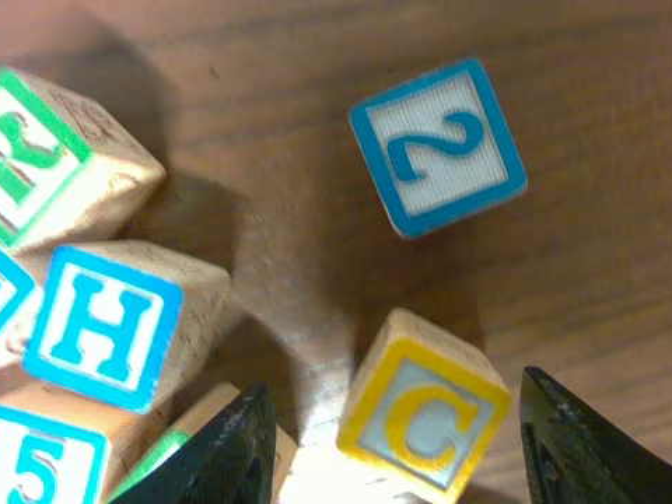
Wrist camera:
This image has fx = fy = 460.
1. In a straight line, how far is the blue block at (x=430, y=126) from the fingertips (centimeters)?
The blue block at (x=430, y=126) is 6.1 centimeters away.
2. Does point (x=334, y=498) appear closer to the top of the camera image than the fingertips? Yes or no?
No.
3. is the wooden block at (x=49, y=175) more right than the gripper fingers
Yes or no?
No
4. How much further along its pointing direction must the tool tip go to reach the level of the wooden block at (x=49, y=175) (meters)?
I'd say 0.024 meters.
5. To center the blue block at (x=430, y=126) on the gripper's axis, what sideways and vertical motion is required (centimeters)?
Move the gripper 1.0 centimeters right and 5.5 centimeters up.
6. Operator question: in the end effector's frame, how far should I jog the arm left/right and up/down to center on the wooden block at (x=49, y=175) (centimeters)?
Go 7.3 centimeters left and 4.5 centimeters up.
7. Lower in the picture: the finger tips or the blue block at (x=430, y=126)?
In the picture, the finger tips appear lower than the blue block at (x=430, y=126).
